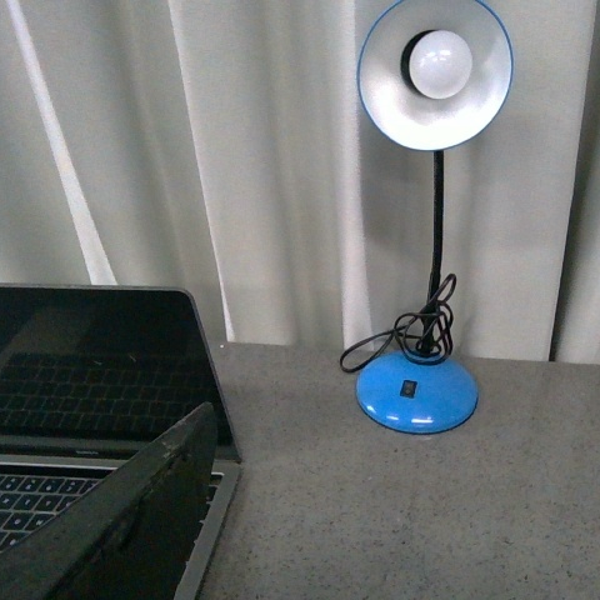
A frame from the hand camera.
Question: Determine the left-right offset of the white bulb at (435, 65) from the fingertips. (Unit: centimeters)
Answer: Right by 3.9 cm.

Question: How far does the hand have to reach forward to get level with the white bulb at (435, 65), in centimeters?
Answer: Approx. 33.7 cm.

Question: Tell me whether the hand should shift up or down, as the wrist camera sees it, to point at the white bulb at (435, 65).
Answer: Up.

